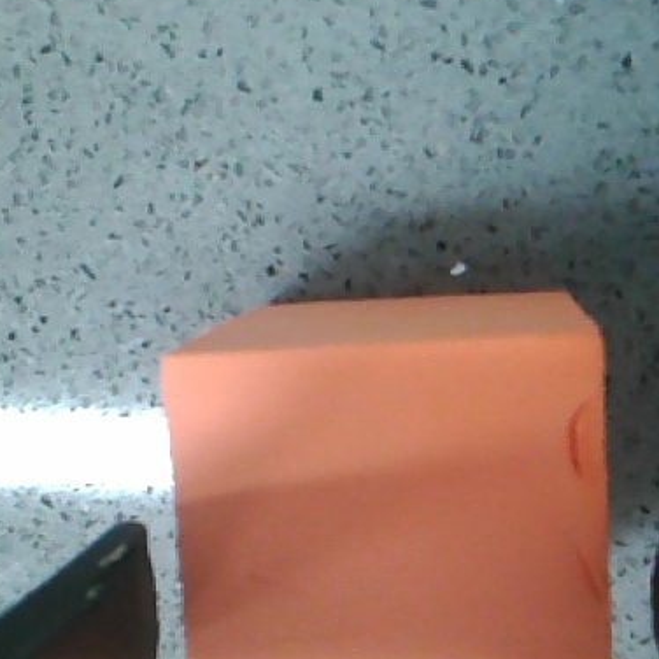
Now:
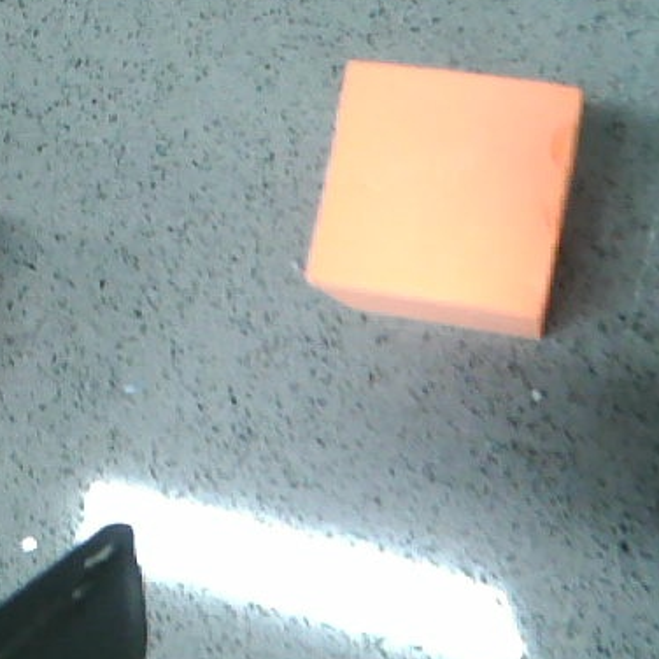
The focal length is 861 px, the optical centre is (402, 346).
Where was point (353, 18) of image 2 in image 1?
out of view
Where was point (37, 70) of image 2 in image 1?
out of view
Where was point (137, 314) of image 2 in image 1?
out of view
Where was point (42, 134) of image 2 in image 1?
out of view
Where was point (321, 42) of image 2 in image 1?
out of view
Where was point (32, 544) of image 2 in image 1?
out of view
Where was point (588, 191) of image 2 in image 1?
out of view
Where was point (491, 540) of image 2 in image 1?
out of view
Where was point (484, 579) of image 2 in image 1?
out of view
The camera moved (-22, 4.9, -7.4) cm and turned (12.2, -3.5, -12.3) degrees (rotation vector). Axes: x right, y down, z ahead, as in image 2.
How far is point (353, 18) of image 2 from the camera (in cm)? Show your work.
In image 1: out of view, so can't triangulate
Depth by eye ~ 28.8 cm
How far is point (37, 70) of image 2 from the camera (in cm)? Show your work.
In image 1: out of view, so can't triangulate
Depth by eye ~ 30.1 cm
